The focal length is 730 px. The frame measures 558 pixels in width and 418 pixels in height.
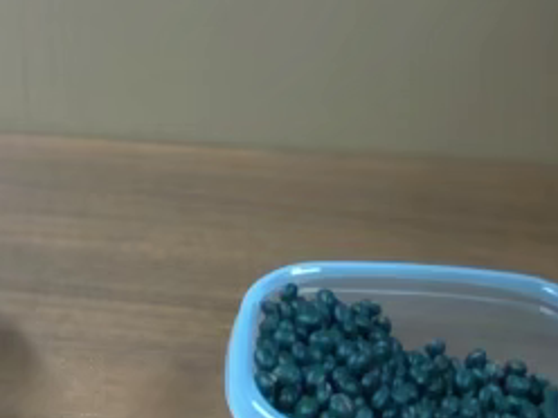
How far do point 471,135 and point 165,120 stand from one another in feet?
0.861

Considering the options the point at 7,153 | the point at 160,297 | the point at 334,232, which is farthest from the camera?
the point at 7,153

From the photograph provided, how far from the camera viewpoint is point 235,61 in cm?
60.0

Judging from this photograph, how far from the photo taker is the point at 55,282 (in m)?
0.442

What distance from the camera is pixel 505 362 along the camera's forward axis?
1.138ft

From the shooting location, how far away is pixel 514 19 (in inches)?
22.78

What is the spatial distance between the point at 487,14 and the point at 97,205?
1.106 ft

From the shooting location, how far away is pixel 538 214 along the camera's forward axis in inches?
21.82

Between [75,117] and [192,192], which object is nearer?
[192,192]

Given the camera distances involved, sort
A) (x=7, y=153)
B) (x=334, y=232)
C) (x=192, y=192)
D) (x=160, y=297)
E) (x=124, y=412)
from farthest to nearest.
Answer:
(x=7, y=153) → (x=192, y=192) → (x=334, y=232) → (x=160, y=297) → (x=124, y=412)

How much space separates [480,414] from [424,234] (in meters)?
0.228

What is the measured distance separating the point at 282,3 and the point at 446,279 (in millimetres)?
316

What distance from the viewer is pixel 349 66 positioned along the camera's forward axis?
1.971 ft

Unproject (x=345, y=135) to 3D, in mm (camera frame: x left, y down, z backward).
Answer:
(-56, -64, -630)

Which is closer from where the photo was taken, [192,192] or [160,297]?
[160,297]

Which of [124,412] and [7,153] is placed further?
[7,153]

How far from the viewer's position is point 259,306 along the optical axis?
310mm

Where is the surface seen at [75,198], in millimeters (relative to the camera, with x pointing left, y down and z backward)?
(152, -8, -536)

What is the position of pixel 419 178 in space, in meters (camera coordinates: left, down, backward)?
(-0.113, -0.025, -0.597)

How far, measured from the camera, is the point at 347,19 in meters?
0.582

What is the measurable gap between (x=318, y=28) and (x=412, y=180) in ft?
0.475

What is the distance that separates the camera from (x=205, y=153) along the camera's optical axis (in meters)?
0.617

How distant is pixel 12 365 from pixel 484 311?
0.778ft
